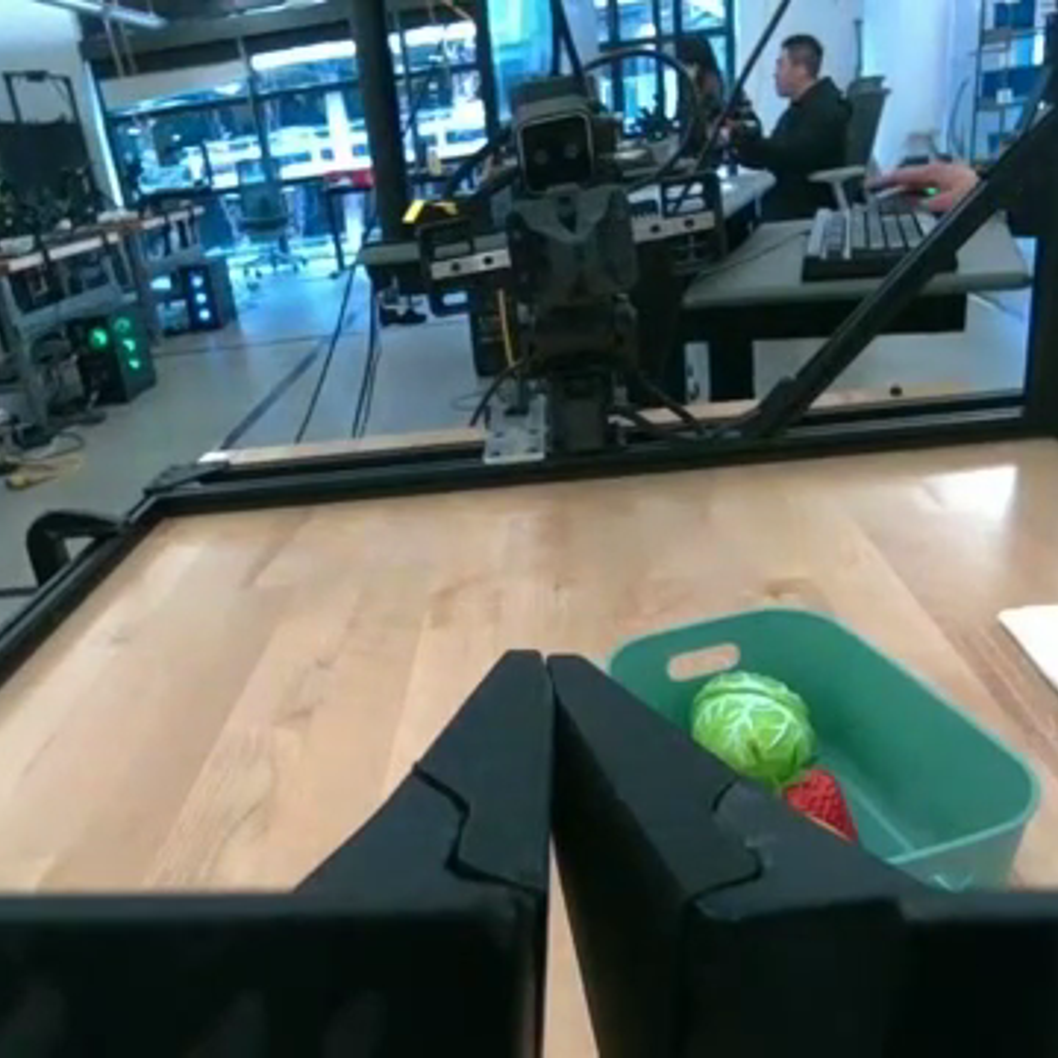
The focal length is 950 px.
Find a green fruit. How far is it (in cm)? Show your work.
Pixel: (747, 730)
Endpoints: (706, 701), (803, 766)
Span in the image = √((803 − 706)² + (766 − 701)²) = 117 px
Actual span ≈ 4.5 cm
Distance = focal length × actual span / span in the image = 950 × 4.5 / 117 = 36.5 cm
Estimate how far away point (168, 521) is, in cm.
80.6
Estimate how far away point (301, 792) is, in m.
0.440
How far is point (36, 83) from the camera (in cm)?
448.5
